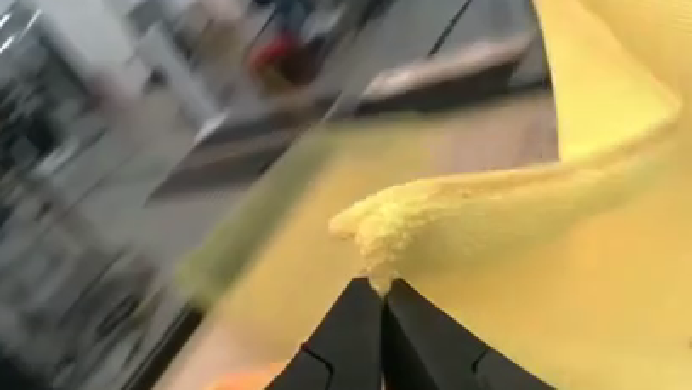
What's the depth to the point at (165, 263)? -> 304.4 cm
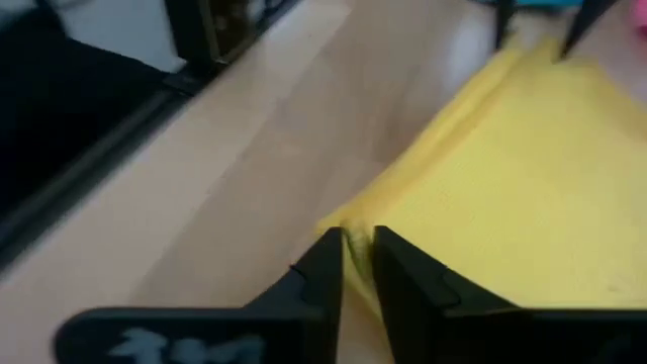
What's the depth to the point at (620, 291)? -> 14.9 cm
